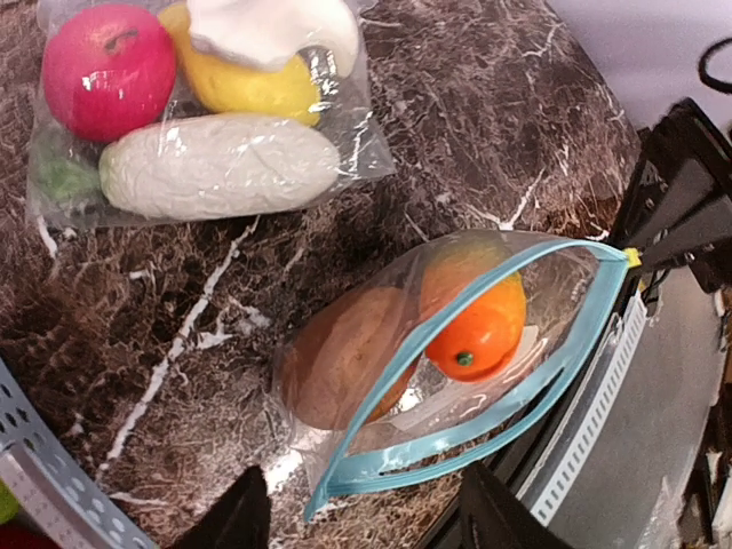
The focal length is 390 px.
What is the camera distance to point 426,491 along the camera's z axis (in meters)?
0.24

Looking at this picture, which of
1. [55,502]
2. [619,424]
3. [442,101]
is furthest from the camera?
[619,424]

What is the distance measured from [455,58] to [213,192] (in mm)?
280

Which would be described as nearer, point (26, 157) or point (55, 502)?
point (55, 502)

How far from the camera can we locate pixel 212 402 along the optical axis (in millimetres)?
200

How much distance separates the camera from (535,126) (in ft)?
1.18

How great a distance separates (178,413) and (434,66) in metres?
0.33

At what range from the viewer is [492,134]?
32.5 centimetres

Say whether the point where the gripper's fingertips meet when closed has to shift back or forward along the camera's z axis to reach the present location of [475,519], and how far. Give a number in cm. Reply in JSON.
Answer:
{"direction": "back", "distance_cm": 2.7}

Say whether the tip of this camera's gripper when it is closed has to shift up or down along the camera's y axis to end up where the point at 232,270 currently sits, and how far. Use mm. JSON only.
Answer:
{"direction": "up", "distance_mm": 57}

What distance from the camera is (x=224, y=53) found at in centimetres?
15.5

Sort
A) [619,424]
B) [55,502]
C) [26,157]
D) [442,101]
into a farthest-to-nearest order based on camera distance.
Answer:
[619,424]
[442,101]
[26,157]
[55,502]

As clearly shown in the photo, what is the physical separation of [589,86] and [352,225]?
452 mm

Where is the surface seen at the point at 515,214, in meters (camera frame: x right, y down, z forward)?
(0.138, -0.054, 0.320)

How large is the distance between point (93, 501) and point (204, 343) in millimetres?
107

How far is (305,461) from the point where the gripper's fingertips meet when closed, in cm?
14.0

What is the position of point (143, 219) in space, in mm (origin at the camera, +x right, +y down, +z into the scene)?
(-120, -32, 197)

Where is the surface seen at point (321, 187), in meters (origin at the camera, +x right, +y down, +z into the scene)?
(-0.017, -0.045, 0.195)

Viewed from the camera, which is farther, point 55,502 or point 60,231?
point 60,231

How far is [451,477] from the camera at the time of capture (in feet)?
0.83

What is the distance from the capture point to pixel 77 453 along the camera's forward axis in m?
0.16

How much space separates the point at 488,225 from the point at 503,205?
29 mm

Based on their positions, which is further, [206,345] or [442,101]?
[442,101]

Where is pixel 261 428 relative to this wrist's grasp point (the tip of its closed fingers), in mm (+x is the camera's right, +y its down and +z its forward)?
(-57, 33, 116)

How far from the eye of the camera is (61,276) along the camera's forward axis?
0.570 ft

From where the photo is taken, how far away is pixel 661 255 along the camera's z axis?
14.6 cm

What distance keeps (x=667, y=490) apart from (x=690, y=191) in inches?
21.78
